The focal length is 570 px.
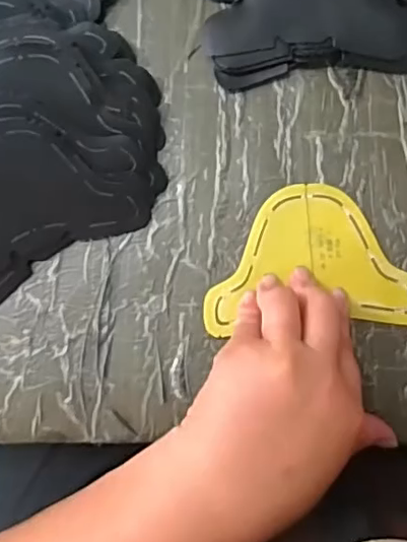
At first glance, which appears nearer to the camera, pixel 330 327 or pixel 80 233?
pixel 330 327

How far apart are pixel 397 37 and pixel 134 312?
0.245 metres

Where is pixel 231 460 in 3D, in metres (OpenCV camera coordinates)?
(0.014, 0.083, 0.287)

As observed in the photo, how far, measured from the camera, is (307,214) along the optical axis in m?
0.364

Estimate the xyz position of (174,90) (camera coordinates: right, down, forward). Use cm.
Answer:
(-2.0, -12.2, 37.5)

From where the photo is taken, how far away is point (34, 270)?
37.7cm

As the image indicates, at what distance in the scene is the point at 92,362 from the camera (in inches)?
14.70

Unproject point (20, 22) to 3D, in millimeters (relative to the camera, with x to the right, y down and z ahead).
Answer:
(-115, -155, 345)

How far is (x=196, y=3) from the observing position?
1.228ft

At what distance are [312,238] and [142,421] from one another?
149mm

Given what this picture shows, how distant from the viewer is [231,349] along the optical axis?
31.1cm

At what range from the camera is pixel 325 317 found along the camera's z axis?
31.9cm

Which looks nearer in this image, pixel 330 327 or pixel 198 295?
pixel 330 327

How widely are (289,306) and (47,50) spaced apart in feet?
0.694

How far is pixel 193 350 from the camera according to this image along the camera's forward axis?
369 millimetres

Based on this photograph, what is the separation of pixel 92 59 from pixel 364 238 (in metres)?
0.207

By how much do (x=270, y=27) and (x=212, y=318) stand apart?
19.0 cm

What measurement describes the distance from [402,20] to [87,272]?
26.2 cm

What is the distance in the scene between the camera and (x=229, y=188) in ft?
1.219

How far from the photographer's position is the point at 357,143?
36.6 centimetres
